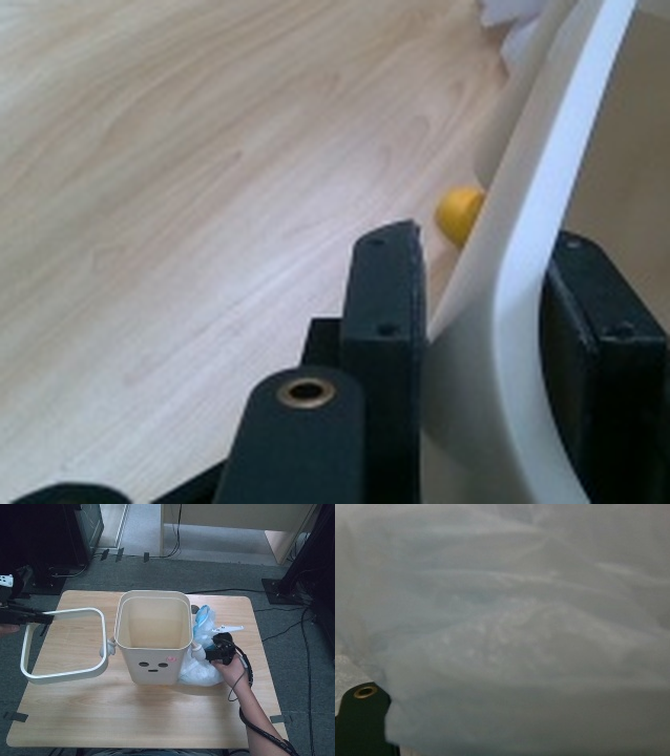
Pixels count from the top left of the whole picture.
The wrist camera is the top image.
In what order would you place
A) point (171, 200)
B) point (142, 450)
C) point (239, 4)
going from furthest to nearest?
point (239, 4), point (171, 200), point (142, 450)

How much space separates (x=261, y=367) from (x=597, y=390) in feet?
0.979

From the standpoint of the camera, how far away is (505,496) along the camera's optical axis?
75 millimetres

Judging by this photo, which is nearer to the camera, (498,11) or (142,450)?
(142,450)

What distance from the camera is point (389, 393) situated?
78 millimetres

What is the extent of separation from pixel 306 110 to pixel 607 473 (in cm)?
39.8

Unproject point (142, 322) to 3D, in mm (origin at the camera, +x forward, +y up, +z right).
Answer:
(362, -35, -95)

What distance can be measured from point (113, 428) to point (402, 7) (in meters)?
0.362

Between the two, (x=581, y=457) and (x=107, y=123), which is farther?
(x=107, y=123)

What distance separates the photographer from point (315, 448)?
0.210 feet

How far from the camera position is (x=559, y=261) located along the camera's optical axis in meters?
0.091

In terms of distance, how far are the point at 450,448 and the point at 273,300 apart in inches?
11.87

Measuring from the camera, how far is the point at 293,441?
6.5 cm

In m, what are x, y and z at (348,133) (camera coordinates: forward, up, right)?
(0.452, 0.077, 0.009)

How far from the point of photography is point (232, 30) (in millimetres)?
477

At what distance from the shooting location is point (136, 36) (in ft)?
1.500

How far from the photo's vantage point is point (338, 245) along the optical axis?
0.407 meters

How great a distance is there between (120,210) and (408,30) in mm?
254

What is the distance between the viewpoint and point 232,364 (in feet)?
1.180

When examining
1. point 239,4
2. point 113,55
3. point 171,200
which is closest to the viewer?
point 171,200

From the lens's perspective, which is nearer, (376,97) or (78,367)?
(78,367)

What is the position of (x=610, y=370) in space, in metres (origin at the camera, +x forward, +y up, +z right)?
(0.073, -0.013, 0.030)

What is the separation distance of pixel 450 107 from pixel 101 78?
22.6cm
